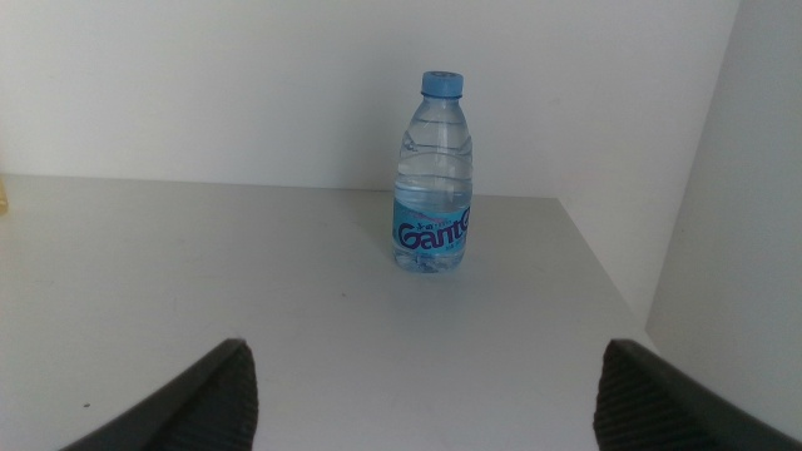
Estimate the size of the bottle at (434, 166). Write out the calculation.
Actual size ≈ 17.0 cm
Edge pixels: (428, 272), (440, 72)
Apparent size = sqrt((440 - 428)^2 + (272 - 72)^2) = 200 px
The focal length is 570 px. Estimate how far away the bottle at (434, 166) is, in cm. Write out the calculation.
Distance = focal length * actual size / apparent size = 570 * 17.0 / 200 = 48.5 cm
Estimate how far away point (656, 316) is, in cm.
75.4
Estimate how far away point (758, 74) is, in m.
0.562
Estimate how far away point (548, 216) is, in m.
0.645
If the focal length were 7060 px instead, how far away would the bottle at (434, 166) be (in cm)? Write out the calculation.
Distance = focal length * actual size / apparent size = 7060 * 17.0 / 200 = 600.1 cm
